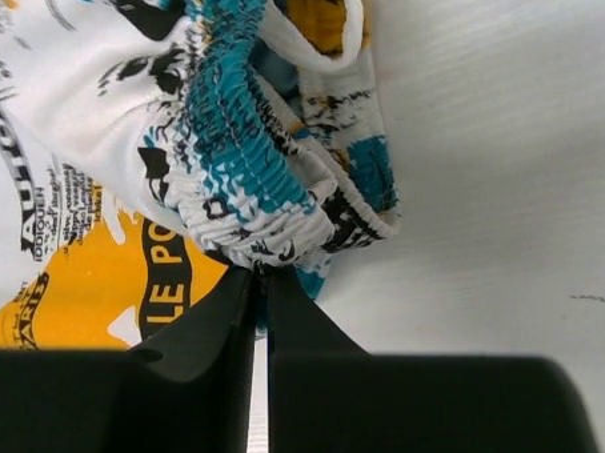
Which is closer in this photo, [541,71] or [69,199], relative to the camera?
[541,71]

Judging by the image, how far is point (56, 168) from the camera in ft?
0.682

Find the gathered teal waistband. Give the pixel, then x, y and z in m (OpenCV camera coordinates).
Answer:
(235, 112), at (-0.017, -0.028, 0.127)

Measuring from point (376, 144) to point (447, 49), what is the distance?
0.039 metres

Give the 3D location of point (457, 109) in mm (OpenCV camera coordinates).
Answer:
(54, -40, 180)

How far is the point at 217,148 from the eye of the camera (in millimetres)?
127

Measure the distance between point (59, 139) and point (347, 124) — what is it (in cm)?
9.9

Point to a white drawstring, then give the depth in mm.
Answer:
[355,16], 160 mm

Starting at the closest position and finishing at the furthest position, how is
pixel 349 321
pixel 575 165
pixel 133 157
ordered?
1. pixel 133 157
2. pixel 575 165
3. pixel 349 321

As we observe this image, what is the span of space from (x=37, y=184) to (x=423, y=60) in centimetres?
16.1

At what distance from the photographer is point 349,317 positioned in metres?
0.238

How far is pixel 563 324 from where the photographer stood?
0.209 metres

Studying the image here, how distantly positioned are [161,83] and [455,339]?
15.8 cm

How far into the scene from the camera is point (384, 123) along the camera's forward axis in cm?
19.0

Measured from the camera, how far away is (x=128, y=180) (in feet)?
0.527

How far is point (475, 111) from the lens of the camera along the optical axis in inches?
7.05

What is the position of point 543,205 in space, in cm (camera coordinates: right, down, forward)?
(8.6, -0.8, 18.8)

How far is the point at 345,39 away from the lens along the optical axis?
16.2 cm

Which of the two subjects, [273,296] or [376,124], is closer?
[273,296]
